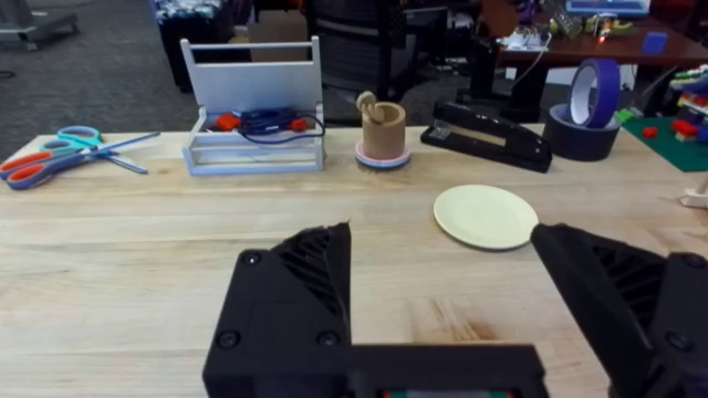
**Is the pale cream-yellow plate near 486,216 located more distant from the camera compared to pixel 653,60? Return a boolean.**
false

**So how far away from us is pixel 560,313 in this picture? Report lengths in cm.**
I'd estimate 35.9 cm.

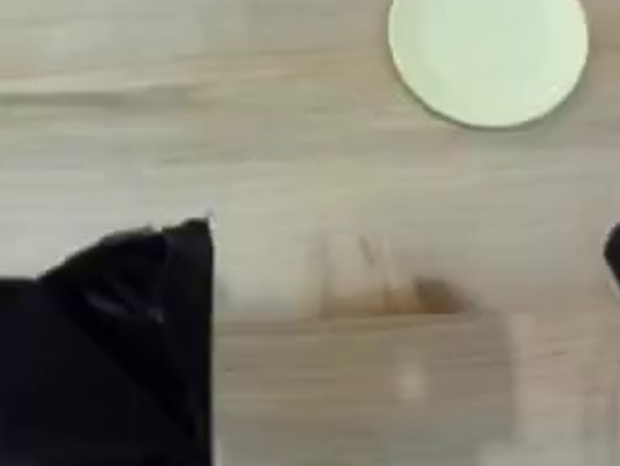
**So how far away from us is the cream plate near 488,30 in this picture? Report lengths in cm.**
I'd estimate 52.5 cm.

